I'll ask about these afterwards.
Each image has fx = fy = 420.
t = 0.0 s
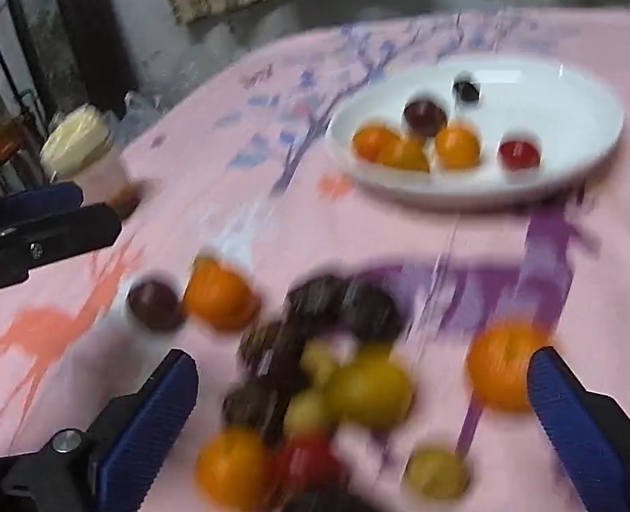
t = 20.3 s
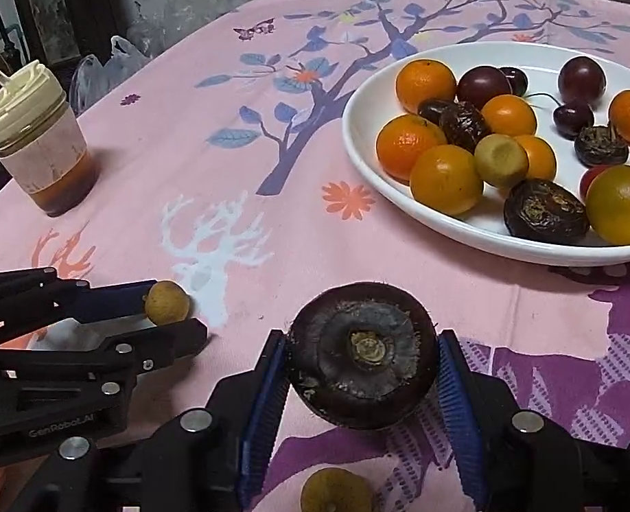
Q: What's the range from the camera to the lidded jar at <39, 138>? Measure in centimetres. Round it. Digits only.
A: 28
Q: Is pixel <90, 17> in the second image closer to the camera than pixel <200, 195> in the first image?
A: No.
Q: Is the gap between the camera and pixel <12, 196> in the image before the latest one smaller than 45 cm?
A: Yes.
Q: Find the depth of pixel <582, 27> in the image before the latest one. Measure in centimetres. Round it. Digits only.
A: 47
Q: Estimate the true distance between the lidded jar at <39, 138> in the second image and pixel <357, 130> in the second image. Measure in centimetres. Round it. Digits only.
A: 25
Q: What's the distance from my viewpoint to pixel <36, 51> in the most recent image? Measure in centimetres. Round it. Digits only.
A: 141
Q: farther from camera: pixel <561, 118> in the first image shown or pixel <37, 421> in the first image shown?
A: pixel <561, 118> in the first image shown
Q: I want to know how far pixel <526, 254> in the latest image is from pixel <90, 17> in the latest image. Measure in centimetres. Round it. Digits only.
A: 165
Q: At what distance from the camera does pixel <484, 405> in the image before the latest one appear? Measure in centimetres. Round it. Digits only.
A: 17
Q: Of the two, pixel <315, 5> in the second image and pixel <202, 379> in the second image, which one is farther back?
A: pixel <315, 5> in the second image
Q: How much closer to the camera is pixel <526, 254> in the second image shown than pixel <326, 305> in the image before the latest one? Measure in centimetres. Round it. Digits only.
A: 6
